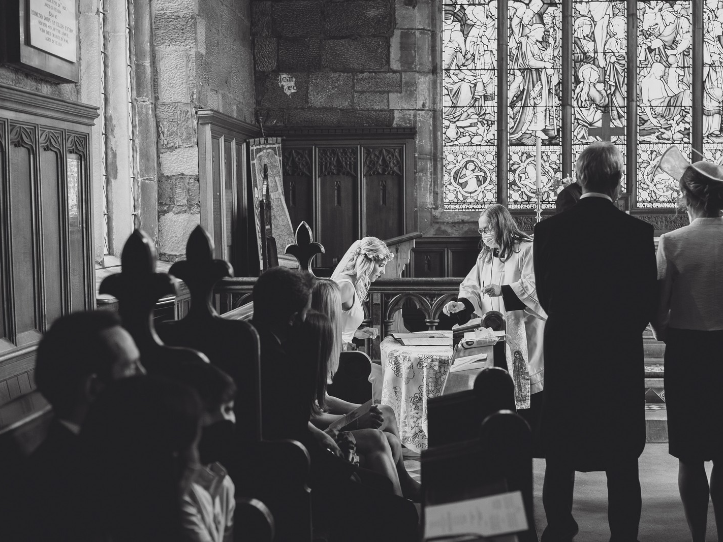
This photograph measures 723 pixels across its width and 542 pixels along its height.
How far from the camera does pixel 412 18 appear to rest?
315 inches

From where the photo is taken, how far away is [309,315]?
6.42 feet

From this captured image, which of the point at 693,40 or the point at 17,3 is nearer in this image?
the point at 17,3

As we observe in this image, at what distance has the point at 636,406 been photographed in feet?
7.34

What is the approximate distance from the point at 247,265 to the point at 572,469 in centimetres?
477

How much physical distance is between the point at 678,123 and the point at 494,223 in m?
5.45

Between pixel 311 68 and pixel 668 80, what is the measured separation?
12.8ft

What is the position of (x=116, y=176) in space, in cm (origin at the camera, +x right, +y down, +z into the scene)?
(-165, -64, 519)

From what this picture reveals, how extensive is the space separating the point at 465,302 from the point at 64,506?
333cm

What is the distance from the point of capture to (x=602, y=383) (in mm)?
2212

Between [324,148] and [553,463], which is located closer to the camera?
[553,463]

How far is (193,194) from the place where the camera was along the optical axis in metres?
5.77

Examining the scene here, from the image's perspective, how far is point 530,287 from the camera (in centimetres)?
362

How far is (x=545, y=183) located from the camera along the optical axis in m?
8.45

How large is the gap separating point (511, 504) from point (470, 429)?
0.71 feet

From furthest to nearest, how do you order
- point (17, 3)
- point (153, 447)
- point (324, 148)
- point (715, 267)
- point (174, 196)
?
point (324, 148) → point (174, 196) → point (17, 3) → point (715, 267) → point (153, 447)

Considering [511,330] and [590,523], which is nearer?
[590,523]

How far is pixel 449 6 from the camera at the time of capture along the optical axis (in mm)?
8348

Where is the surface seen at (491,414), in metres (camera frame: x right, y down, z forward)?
(0.17, 0.19, 1.03)

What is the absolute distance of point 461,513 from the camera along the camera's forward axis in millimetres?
800

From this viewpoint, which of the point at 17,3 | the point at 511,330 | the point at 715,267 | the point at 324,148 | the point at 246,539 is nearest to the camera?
the point at 246,539

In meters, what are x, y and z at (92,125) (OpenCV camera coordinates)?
(-1.22, -0.66, 3.50)

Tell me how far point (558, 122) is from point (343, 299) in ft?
18.8
